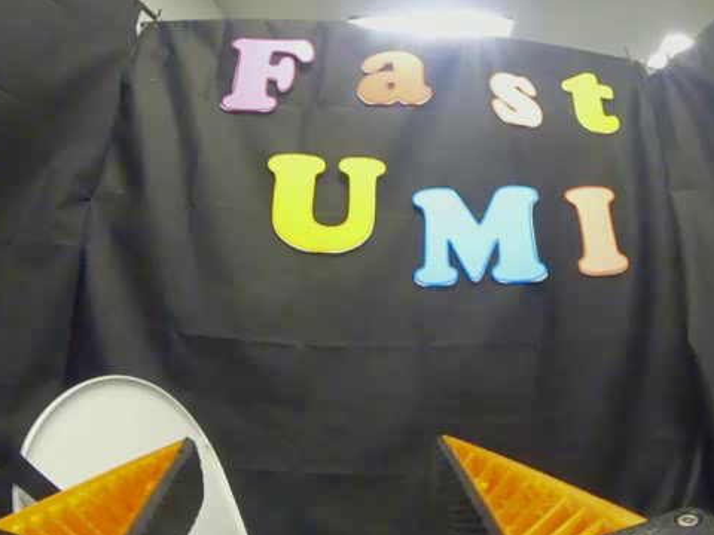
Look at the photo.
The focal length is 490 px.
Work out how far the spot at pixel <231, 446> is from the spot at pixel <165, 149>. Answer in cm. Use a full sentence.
Between the spot at pixel <231, 446> and the spot at pixel <165, 149>, the distance is 93.8 cm.
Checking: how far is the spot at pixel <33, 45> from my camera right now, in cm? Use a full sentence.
From the lens, the spot at pixel <33, 45> is about 92.4 cm away.
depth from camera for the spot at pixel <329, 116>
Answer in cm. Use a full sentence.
The distance from the camera to the spot at pixel <329, 116> is 141.7 cm.
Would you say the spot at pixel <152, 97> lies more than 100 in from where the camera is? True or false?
False
